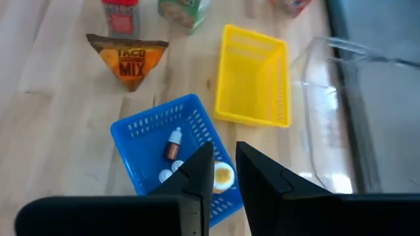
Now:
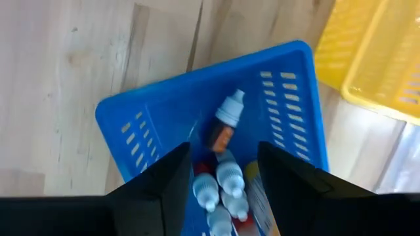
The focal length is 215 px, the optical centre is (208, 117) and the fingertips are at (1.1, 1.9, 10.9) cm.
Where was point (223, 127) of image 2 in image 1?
[174, 145]
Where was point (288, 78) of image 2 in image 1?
[195, 113]
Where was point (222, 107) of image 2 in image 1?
[171, 136]
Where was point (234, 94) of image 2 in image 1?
[176, 129]
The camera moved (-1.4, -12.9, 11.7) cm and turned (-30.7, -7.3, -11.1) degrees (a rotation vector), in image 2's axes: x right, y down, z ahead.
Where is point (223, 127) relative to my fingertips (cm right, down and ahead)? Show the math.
Match in image 1: (174, 145)
Lens distortion: small
With the camera's turn undone = (174, 145) rotated by (30.7, 7.3, 11.1) degrees = (207, 20)
Disparity in y = 20 - 127 = -107 px
Pixels from centre = 20 - 117 = -97 px
Depth = (focal length · move down - pixels from centre · move ahead) / disparity = (215 · (-12.9) - (-97) · 11.7) / (-107) = (-2773.5 - (-1134.9)) / (-107) = -1638.6 / (-107) = 15.3 cm
Right of the camera = (x - centre x) · depth / focal length = (223 - 208) · 15.3 / 215 = 1.1 cm
Down from the camera = (y - centre y) · depth / focal length = (127 - 117) · 15.3 / 215 = 0.7 cm
From the fingertips = (right, down, depth) - fingertips = (1.1, 0.7, 15.3) - (1.1, 1.9, 10.9) = (0.0, -1.2, 4.4) cm
Between the fingers? no
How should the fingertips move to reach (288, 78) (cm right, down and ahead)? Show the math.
Match in image 1: (195, 113)
Lens distortion: small
With the camera's turn undone = (195, 113) rotated by (30.7, 7.3, 11.1) degrees = (237, -16)
Disparity in y = -16 - 78 = -94 px
Pixels from centre = -16 - 117 = -133 px
Depth = (focal length · move down - pixels from centre · move ahead) / disparity = (215 · (-12.9) - (-133) · 11.7) / (-94) = (-2773.5 - (-1556.1)) / (-94) = -1217.4 / (-94) = 13.0 cm
Right of the camera = (x - centre x) · depth / focal length = (288 - 208) · 13.0 / 215 = 4.8 cm
Down from the camera = (y - centre y) · depth / focal length = (78 - 117) · 13.0 / 215 = -2.4 cm
From the fingertips = (right, down, depth) - fingertips = (4.8, -2.4, 13.0) - (1.1, 1.9, 10.9) = (3.7, -4.3, 2.1) cm
Between the fingers? no
